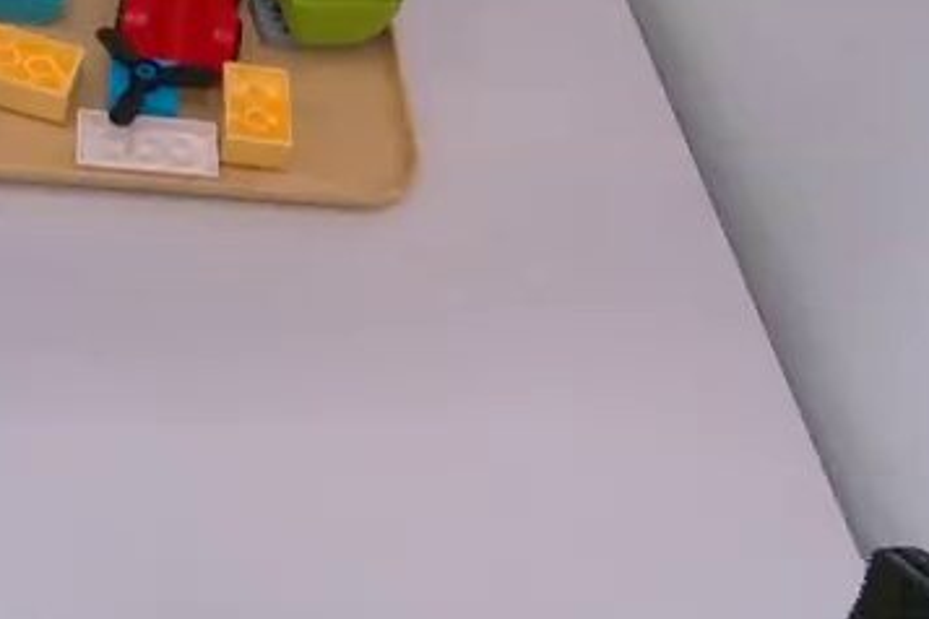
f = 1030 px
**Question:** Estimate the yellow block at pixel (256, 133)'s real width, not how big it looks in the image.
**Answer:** 0.031 m

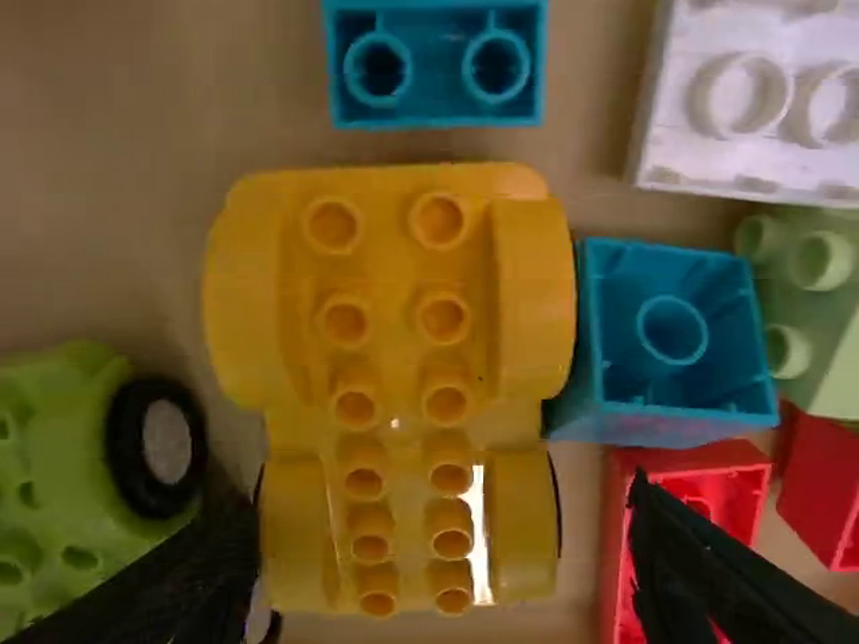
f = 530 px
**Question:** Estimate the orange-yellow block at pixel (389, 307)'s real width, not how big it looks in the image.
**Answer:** 0.055 m

